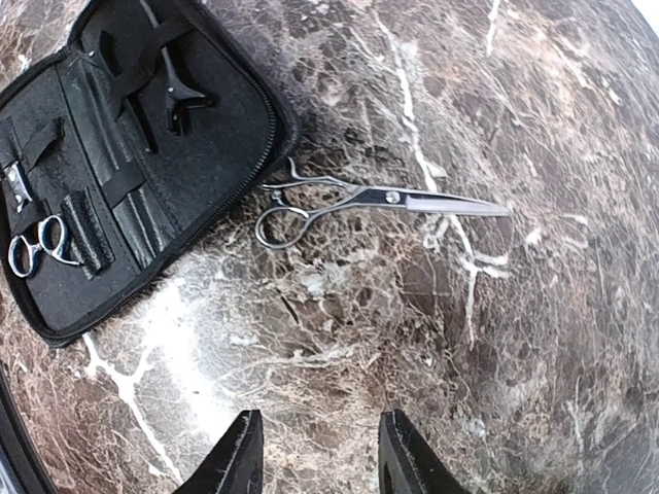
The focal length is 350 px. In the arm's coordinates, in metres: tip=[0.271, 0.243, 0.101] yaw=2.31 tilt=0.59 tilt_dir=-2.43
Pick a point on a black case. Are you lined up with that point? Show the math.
Black case: at (136, 195)
Spot straight below the gripper: (319, 367)
Error right in the image ≈ -0.106 m
Error up in the image ≈ 0.096 m
Image right, in the arm's axes = (cos(yaw), sin(yaw)) = (cos(2.31), sin(2.31)) = (-0.674, 0.739)
Image up, in the arm's axes = (-sin(yaw), cos(yaw)) = (-0.739, -0.674)
Move = error right · image right + error up · image up = -0.106 · (-0.674, 0.739) + 0.096 · (-0.739, -0.674) = (0.001, -0.143) m
Target = tip + move = (0.271, 0.243) + (0.001, -0.143) = (0.272, 0.100) m
Length of the move = √(0.001² + (-0.143)²) = 0.143 m
Lined up (within 0.02 m)? 0.143 ≥ 0.02, so no
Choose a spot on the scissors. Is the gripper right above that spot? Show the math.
Scissors: at (365, 196)
Spot straight below the gripper: (319, 367)
Error right in the image ≈ 0.025 m
Error up in the image ≈ 0.093 m
Image right, in the arm's axes = (cos(yaw), sin(yaw)) = (cos(2.31), sin(2.31)) = (-0.674, 0.739)
Image up, in the arm's axes = (-sin(yaw), cos(yaw)) = (-0.739, -0.674)
Move = error right · image right + error up · image up = 0.025 · (-0.674, 0.739) + 0.093 · (-0.739, -0.674) = (-0.086, -0.044) m
Target = tip + move = (0.271, 0.243) + (-0.086, -0.044) = (0.185, 0.199) m
Length of the move = √((-0.086)² + (-0.044)²) = 0.097 m
Lined up (within 0.02 m)? 0.097 ≥ 0.02, so no
